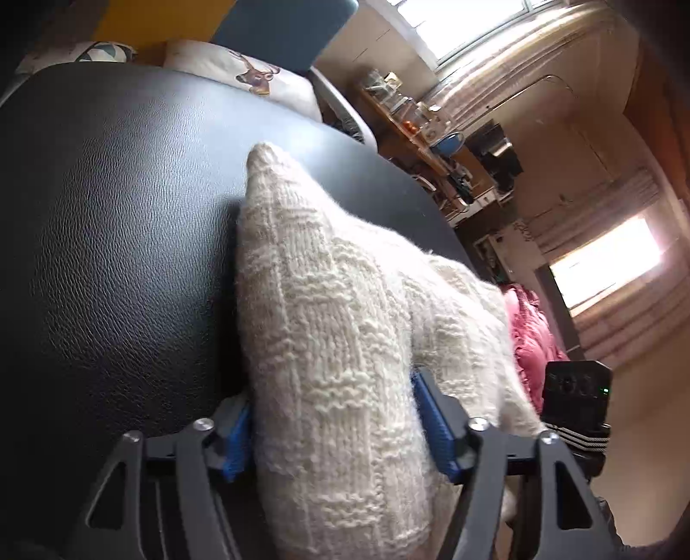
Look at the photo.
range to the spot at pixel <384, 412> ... 8.8 centimetres
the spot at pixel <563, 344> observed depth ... 212.1 centimetres
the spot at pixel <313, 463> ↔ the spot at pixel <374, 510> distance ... 2.8 centimetres
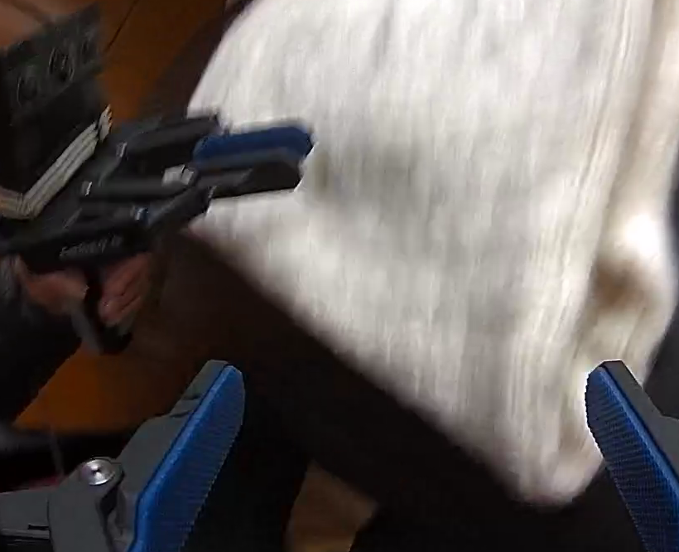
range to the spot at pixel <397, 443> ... 22.2 centimetres
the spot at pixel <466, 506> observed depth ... 18.4 centimetres
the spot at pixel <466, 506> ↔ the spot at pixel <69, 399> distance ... 125.7 centimetres
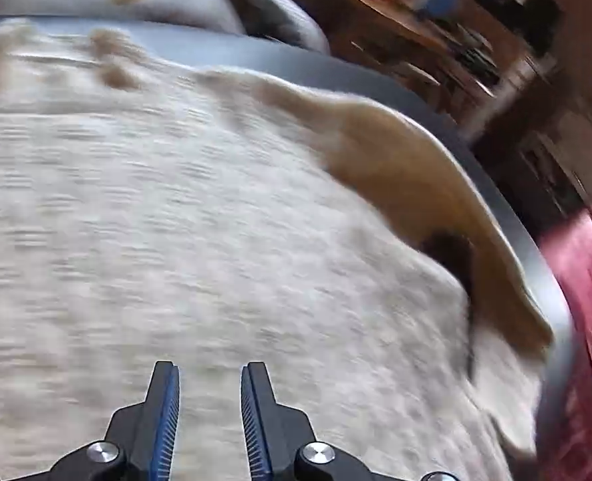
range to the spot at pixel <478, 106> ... 191.2 centimetres
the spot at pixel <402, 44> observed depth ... 128.7 centimetres
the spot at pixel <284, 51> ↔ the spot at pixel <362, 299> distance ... 35.8 centimetres
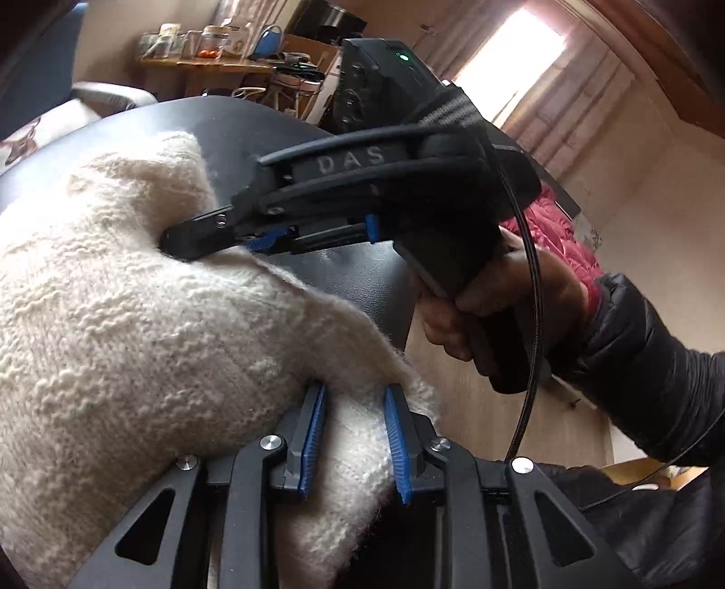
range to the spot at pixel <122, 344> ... 6.3 centimetres
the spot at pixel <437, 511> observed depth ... 6.2 centimetres
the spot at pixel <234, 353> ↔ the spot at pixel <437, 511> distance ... 8.1 centimetres
